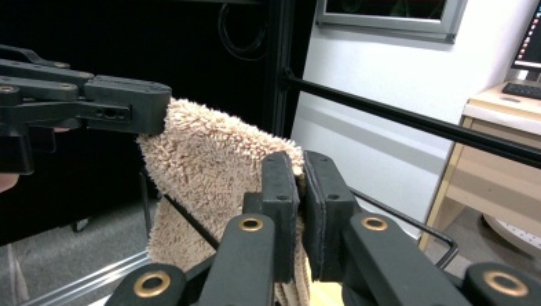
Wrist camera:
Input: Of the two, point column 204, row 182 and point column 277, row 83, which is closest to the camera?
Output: Pretty sure it's point column 204, row 182.
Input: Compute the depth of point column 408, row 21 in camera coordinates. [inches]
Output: It's 44.6 in away.
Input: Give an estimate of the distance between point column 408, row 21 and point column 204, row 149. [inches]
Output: I get 48.2 in.
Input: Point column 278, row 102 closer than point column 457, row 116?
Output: Nope.
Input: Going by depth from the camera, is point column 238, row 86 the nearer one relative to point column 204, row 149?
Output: Nope.
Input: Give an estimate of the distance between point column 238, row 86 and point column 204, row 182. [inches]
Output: The distance is about 53.4 in.
